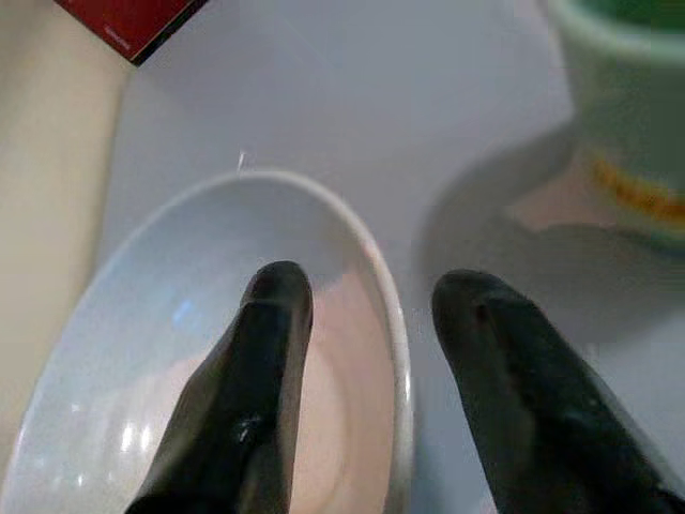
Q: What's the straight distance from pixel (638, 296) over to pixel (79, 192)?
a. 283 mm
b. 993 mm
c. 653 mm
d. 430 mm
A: d. 430 mm
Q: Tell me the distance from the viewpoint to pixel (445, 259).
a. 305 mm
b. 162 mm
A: b. 162 mm
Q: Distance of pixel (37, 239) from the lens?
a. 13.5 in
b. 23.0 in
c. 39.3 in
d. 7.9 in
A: a. 13.5 in
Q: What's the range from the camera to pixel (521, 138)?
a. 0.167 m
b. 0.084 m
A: a. 0.167 m
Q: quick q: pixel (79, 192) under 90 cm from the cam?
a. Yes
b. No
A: a. Yes
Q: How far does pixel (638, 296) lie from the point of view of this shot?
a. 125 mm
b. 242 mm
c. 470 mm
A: a. 125 mm
